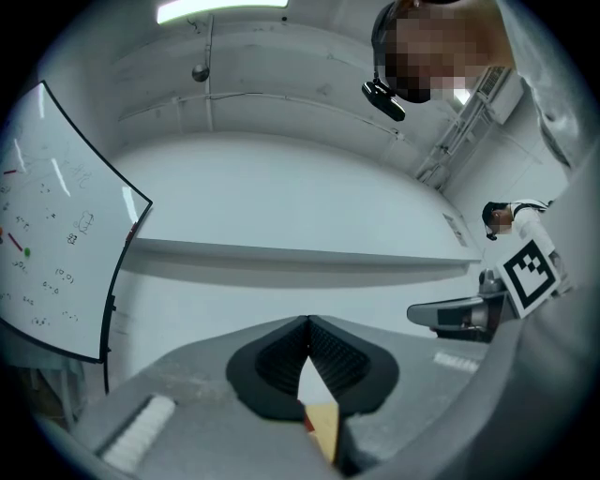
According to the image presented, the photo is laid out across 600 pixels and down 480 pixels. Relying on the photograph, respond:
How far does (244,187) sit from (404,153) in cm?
218.9

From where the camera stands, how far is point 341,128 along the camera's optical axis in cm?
140.5

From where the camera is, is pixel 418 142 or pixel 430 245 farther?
pixel 418 142

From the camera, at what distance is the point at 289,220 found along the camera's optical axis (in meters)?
0.749

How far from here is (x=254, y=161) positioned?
101.2 centimetres

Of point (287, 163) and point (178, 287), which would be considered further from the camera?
point (287, 163)

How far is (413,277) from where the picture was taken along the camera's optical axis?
93.6 centimetres

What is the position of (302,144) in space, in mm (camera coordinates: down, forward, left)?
(-1091, 1400, 14)

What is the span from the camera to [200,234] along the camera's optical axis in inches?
23.13

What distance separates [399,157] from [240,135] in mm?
2133

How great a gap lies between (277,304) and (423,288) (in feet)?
3.640

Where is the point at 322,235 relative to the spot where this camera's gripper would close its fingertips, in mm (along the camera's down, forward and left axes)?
(-87, 631, -90)

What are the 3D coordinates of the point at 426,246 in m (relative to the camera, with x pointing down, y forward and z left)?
(0.032, 0.940, -0.994)

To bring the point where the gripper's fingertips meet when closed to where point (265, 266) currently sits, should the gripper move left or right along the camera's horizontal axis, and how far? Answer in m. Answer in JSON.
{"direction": "left", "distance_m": 0.212}

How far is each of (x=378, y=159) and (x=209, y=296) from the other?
2.377 metres

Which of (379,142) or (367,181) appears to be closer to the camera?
(367,181)

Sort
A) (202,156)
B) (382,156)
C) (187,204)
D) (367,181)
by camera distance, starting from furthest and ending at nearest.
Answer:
(382,156) > (367,181) > (202,156) > (187,204)

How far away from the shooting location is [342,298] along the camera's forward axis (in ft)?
2.432

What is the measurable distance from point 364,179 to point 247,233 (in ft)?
3.882

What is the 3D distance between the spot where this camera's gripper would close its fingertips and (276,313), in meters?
0.612

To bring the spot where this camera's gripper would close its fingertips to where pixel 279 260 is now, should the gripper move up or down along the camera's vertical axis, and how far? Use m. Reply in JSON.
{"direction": "down", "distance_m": 0.044}

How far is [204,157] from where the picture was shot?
935 mm

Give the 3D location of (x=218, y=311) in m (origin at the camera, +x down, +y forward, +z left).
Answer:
(0.329, 0.571, 0.400)

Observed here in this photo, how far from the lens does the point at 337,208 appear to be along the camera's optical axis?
89.5 cm

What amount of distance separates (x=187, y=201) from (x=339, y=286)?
40.25 inches

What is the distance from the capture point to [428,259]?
91.6 centimetres

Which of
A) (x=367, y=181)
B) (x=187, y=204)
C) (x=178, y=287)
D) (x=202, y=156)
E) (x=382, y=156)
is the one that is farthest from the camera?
(x=382, y=156)
